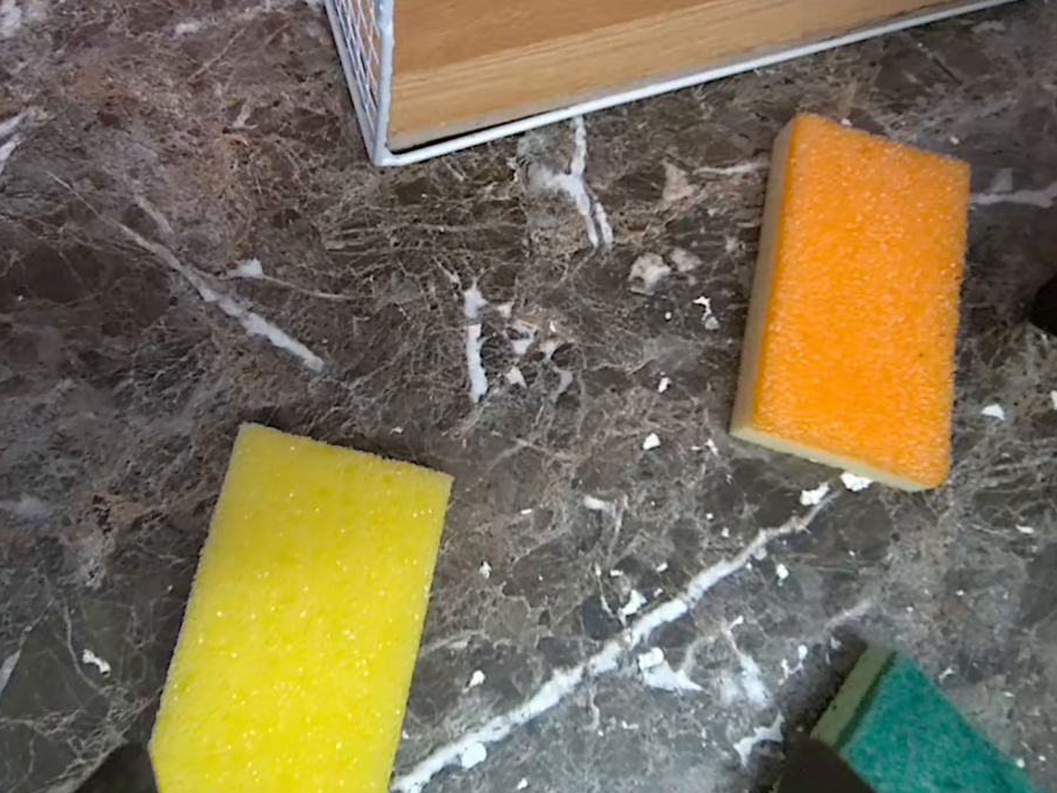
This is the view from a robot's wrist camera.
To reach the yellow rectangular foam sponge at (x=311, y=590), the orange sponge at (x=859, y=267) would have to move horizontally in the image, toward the left.
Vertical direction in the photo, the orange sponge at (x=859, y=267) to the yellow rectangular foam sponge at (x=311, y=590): down.
